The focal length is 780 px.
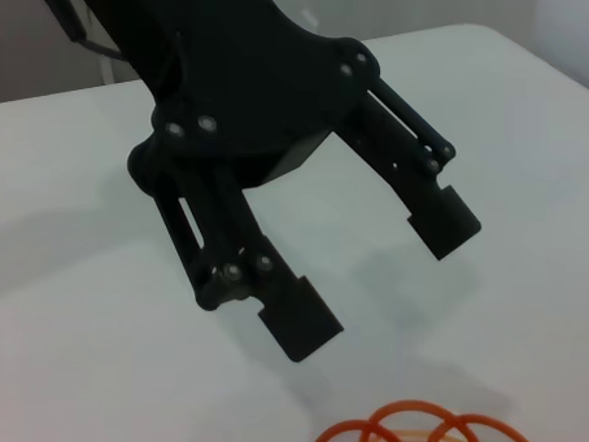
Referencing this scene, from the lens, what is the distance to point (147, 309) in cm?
43.3

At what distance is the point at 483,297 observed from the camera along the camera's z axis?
0.437 m

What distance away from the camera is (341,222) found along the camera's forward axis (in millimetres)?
495

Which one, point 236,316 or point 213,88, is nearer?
point 213,88

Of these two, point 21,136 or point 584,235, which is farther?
point 21,136

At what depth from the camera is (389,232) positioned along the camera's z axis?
485 mm

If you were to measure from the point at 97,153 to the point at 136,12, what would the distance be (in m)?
0.353

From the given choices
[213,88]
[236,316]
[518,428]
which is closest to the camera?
[213,88]

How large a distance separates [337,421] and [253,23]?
20.6cm

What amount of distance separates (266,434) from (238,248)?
16.3 centimetres

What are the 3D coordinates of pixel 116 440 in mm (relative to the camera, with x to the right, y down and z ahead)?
(-81, 100, 363)

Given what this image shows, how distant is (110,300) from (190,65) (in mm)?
244

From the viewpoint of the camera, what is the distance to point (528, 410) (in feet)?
1.225

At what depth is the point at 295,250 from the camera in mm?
472

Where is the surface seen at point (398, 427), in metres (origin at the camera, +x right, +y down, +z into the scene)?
(0.048, 0.095, 0.365)

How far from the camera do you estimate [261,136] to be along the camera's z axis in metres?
0.228

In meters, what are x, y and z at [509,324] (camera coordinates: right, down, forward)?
(0.114, 0.055, 0.419)

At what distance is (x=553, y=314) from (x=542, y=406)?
0.067 m

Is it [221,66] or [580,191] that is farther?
[580,191]

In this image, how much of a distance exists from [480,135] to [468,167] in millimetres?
48

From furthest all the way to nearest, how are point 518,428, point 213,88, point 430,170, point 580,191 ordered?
point 580,191 > point 518,428 > point 430,170 > point 213,88

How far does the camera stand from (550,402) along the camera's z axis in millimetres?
377

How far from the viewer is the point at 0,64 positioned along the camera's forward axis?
74.32 inches
